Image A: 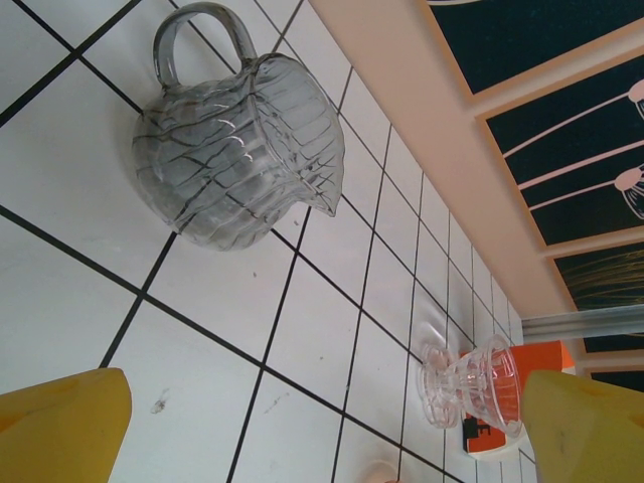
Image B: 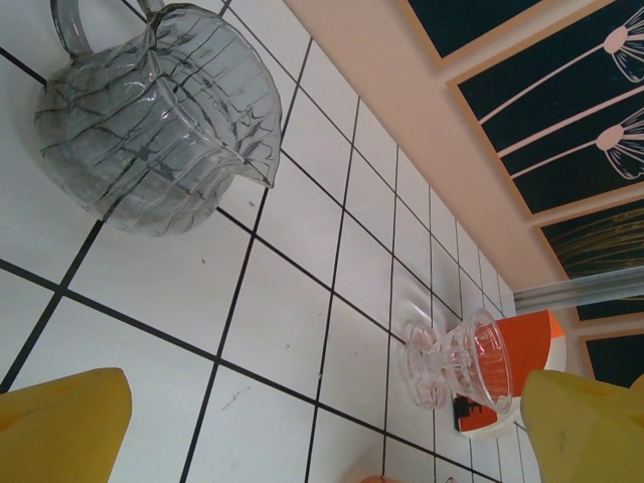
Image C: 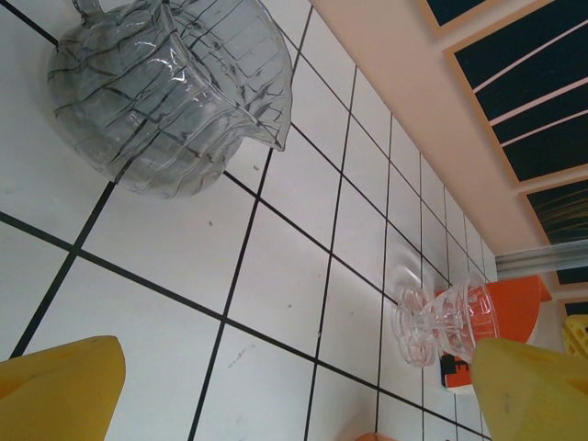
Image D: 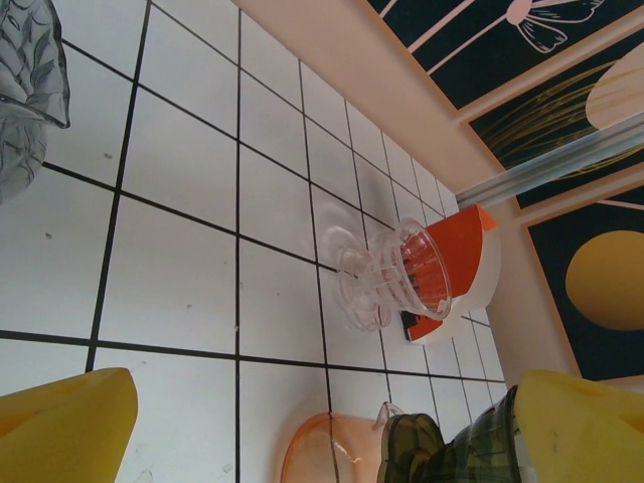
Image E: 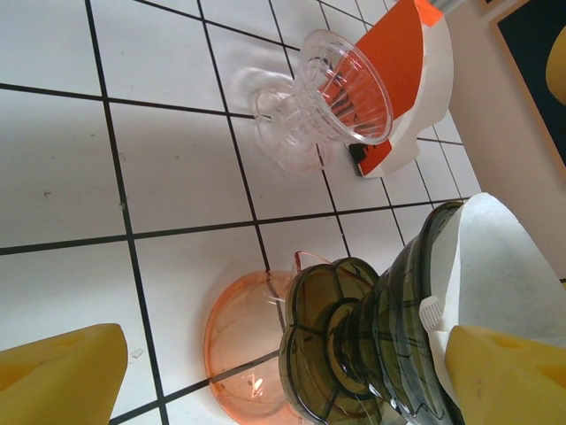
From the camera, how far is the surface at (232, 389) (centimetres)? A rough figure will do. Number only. 23
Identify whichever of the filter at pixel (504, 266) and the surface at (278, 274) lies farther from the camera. surface at (278, 274)
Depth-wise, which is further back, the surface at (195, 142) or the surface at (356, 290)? surface at (195, 142)
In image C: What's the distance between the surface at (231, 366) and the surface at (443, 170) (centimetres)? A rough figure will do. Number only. 56
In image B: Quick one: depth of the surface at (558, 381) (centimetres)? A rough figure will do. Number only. 8
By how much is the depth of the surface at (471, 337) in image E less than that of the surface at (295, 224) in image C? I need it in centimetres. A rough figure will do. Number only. 24
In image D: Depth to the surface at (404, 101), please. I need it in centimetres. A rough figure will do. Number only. 63
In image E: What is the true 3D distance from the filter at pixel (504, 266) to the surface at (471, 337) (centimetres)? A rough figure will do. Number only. 8
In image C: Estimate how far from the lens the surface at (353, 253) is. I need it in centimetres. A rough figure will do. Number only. 38
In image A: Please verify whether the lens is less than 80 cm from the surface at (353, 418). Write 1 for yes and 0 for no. 1
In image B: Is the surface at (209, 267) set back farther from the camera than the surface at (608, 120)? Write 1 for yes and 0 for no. 0
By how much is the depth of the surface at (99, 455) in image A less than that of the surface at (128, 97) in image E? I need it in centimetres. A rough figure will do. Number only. 17
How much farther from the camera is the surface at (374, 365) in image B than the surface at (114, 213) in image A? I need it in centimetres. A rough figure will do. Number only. 17
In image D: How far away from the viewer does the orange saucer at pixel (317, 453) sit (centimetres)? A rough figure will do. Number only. 31
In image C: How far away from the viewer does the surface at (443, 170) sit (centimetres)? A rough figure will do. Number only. 65
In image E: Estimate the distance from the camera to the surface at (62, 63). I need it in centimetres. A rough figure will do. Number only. 23
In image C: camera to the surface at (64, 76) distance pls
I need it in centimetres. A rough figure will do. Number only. 17
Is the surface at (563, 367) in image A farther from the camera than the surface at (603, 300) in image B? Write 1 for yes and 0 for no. 0
